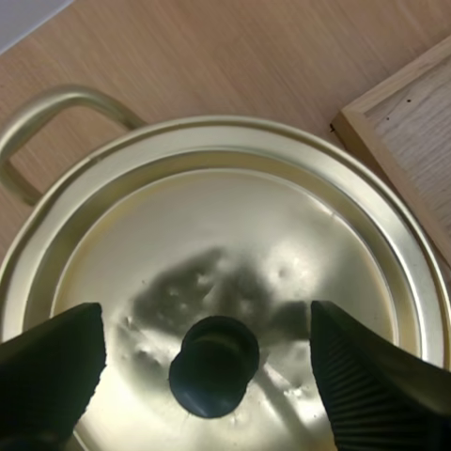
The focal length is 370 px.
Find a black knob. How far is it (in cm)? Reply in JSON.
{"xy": [212, 365], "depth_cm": 10.6}
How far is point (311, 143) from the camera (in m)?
0.133
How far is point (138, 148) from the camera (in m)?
0.134
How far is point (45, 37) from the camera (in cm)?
21.6
